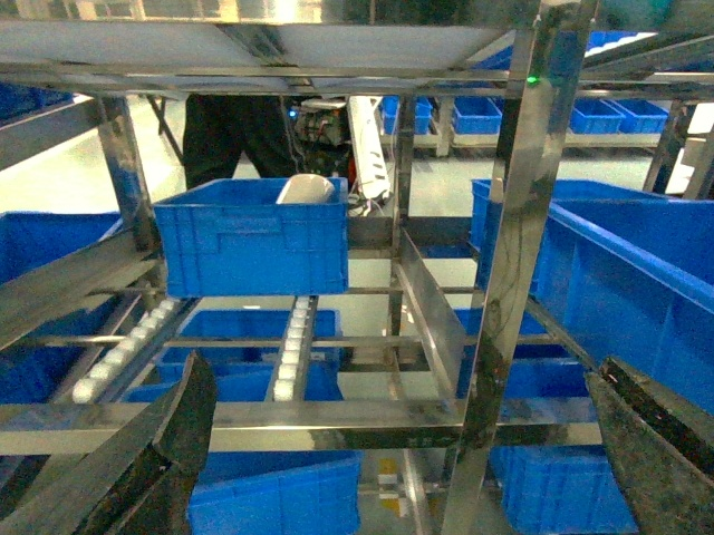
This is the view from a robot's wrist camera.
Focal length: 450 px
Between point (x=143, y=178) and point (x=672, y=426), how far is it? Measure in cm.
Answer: 117 cm
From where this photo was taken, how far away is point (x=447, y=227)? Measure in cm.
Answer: 119 cm
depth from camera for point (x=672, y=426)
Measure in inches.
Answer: 3 in
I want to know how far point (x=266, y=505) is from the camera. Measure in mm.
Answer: 714 mm
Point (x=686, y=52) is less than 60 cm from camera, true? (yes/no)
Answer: yes
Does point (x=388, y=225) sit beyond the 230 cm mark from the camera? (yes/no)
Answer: no
